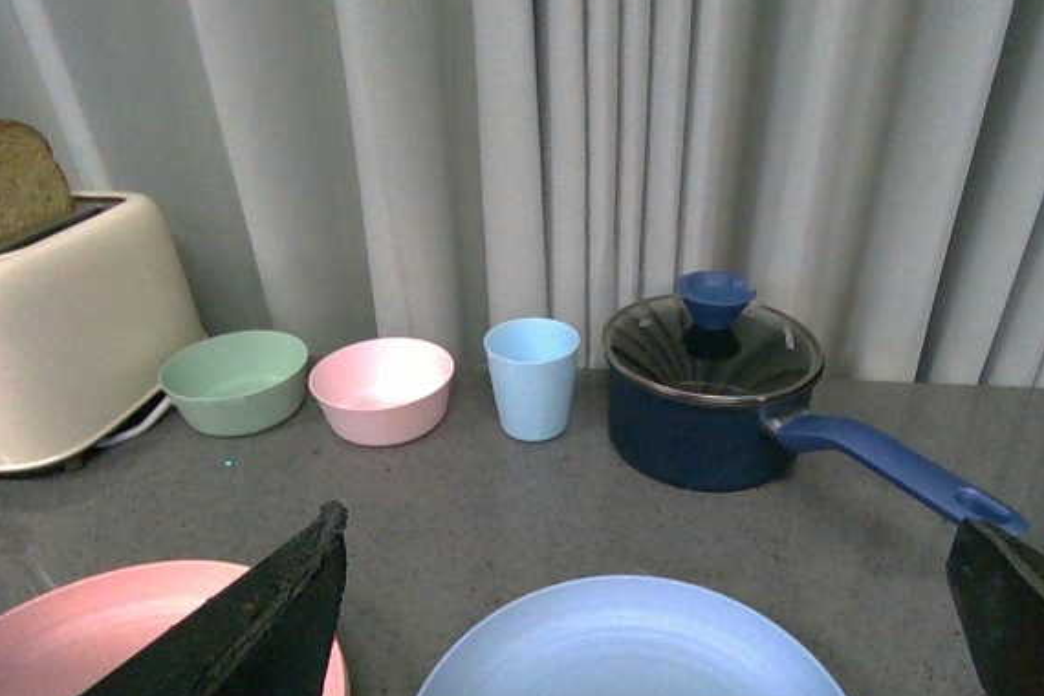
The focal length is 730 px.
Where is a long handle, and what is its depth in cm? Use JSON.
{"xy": [876, 449], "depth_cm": 42.9}
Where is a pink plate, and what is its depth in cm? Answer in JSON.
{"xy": [57, 641], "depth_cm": 39.2}
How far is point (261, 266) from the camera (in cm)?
65.5
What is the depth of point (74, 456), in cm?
55.5
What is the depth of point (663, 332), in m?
0.577
